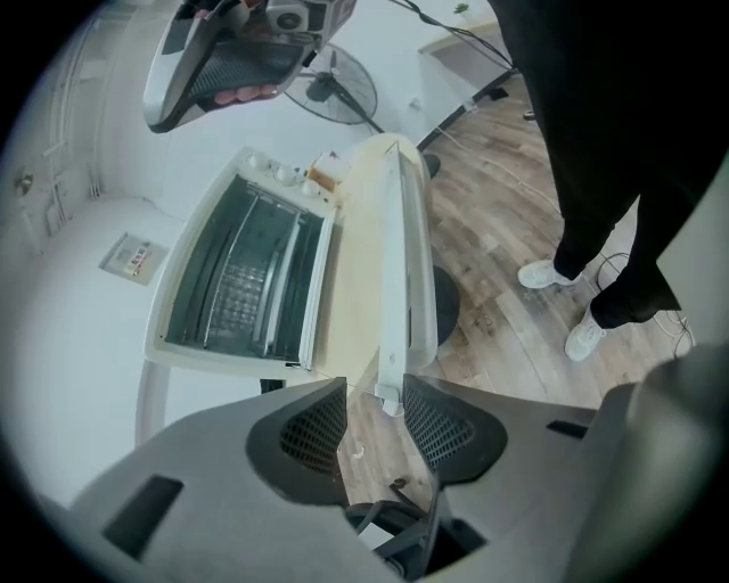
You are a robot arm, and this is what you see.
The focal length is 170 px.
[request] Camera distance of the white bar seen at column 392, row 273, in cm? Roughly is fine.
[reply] 15
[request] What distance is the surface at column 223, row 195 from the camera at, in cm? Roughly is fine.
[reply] 23
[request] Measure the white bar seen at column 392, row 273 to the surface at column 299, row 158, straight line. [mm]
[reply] 1654
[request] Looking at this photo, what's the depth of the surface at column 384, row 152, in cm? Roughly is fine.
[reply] 34
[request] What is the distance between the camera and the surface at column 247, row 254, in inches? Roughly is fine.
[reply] 17
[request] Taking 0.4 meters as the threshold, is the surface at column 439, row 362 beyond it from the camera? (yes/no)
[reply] yes
